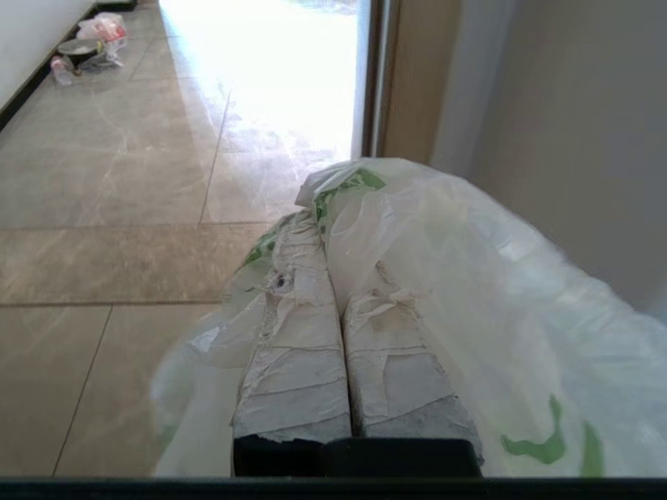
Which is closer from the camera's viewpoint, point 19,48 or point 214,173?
point 214,173

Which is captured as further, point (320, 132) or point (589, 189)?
point (320, 132)

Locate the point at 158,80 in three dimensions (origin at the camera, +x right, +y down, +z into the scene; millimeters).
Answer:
(-669, -646, 1663)

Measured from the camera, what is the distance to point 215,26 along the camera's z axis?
6.658 feet

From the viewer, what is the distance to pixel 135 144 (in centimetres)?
136.4

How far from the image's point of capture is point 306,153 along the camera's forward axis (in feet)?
4.400

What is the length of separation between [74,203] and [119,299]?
1.309 ft

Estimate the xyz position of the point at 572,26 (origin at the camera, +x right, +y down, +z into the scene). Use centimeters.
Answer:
(22.8, -21.5, 45.3)

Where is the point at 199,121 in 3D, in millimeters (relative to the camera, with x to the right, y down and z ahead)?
(-447, -428, 1464)

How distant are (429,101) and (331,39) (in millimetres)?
1443

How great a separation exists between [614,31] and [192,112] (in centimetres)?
134.6

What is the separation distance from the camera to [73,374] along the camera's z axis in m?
0.826

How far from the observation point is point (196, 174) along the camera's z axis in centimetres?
126.6

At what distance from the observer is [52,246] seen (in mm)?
1060

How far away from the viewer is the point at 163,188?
1.219 m

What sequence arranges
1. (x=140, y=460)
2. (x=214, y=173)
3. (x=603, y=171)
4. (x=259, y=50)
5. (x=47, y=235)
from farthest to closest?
(x=259, y=50) → (x=214, y=173) → (x=47, y=235) → (x=140, y=460) → (x=603, y=171)

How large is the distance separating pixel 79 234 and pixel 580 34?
43.41 inches

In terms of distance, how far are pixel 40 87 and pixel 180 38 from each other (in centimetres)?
62.5

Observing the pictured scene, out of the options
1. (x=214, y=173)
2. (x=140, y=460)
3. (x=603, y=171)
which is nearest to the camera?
(x=603, y=171)

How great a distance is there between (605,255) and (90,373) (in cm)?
85.4

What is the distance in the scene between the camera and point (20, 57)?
1545 millimetres

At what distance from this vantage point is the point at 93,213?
114.5 cm

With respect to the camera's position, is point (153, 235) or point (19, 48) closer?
point (153, 235)
